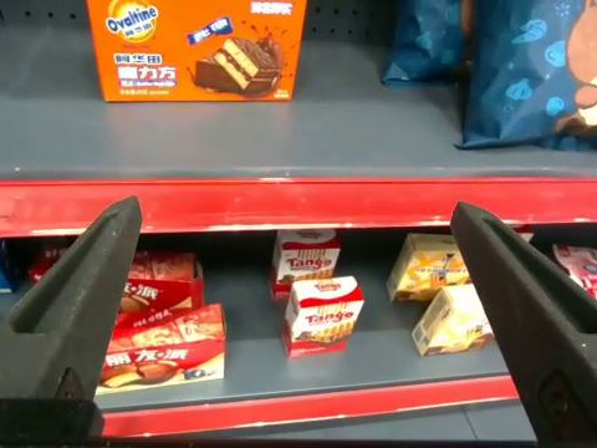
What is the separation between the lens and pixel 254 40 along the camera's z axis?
0.325 metres

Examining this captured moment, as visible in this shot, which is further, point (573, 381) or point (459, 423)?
point (459, 423)

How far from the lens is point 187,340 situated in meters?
0.495

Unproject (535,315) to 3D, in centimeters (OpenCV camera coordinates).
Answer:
(4.9, 1.9, 8.8)

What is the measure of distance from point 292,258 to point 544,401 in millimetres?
542

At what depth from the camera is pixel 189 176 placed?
0.909 feet

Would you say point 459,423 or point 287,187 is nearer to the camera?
point 287,187

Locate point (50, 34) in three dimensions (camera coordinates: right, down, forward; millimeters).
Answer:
(-265, -203, 415)

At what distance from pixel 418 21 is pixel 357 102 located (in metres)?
0.108

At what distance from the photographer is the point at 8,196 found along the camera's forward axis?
9.80 inches

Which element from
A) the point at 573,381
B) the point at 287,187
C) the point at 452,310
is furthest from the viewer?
the point at 452,310

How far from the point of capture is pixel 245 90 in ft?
1.158

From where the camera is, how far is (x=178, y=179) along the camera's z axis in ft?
0.898

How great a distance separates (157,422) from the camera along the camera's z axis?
548mm

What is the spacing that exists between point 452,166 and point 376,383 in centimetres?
39.9

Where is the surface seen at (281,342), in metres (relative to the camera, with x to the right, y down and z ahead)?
(-0.027, 0.183, 0.627)

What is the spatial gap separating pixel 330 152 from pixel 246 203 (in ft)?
0.266

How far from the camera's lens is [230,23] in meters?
0.312

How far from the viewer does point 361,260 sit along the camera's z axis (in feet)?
2.495

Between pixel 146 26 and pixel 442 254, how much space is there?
1.707ft

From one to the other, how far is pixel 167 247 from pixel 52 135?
422 mm

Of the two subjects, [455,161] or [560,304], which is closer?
[560,304]

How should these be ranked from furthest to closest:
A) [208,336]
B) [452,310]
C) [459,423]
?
[459,423] → [452,310] → [208,336]
